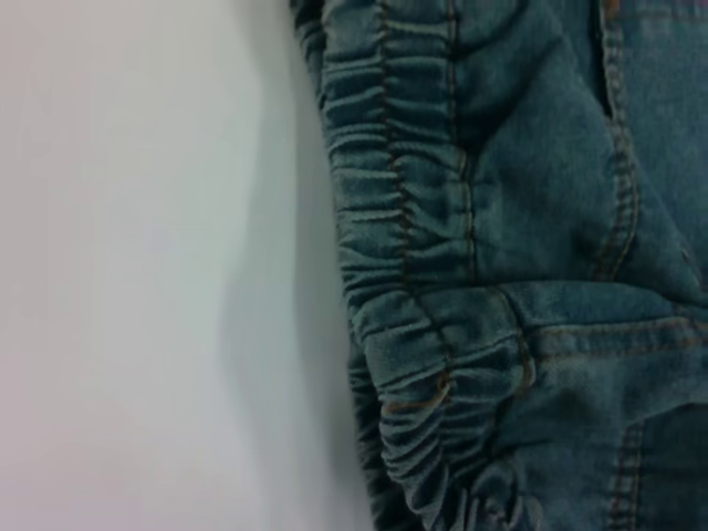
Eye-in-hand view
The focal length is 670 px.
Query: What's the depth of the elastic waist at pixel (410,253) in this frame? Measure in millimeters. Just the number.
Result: 194
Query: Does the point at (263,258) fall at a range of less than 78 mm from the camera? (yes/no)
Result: No.
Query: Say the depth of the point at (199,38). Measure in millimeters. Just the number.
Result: 183
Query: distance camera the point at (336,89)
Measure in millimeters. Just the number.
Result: 192
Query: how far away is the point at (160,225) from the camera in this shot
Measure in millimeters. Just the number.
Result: 174
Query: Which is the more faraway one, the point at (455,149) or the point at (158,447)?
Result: point at (455,149)
